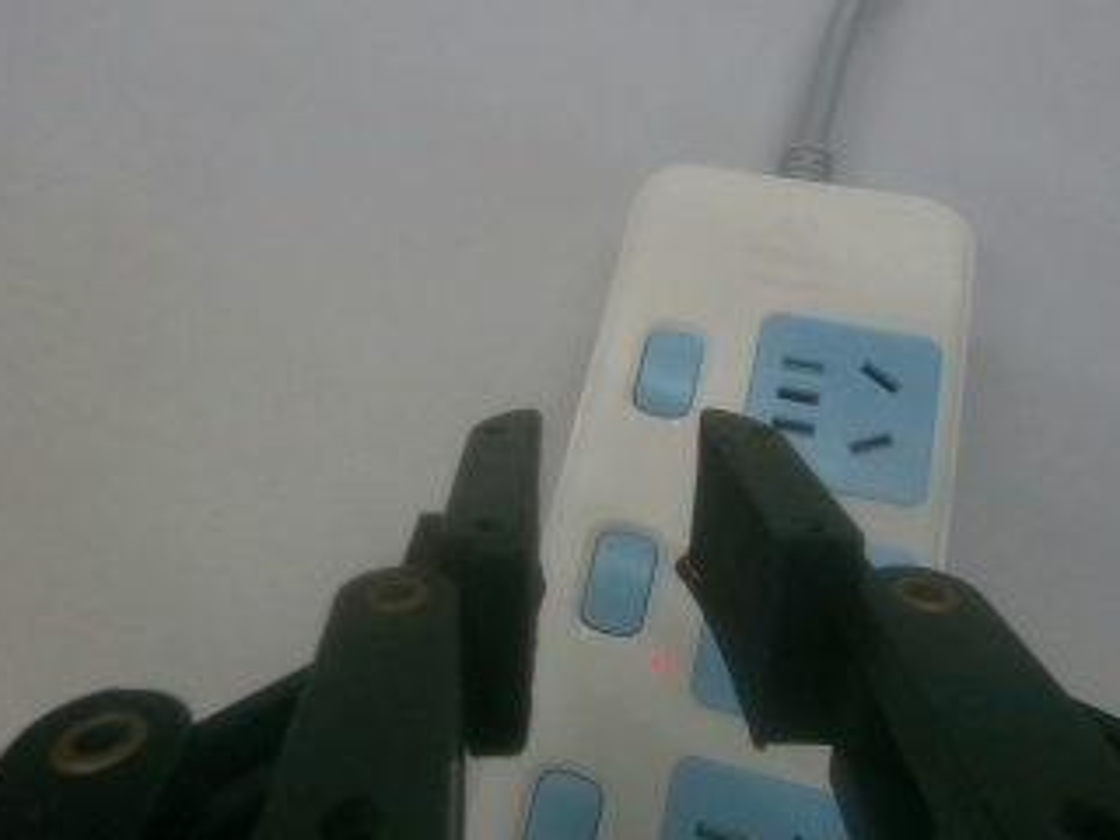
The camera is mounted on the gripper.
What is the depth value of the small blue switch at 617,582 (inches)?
~5.4 inches.
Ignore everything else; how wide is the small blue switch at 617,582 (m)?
~0.011 meters.
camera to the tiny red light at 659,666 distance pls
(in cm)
~13.3 centimeters.
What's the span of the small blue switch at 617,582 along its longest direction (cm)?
~1.9 centimeters.
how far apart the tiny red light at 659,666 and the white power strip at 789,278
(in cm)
~8.2 centimeters.
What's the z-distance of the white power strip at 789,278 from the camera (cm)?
~15.6 centimeters.
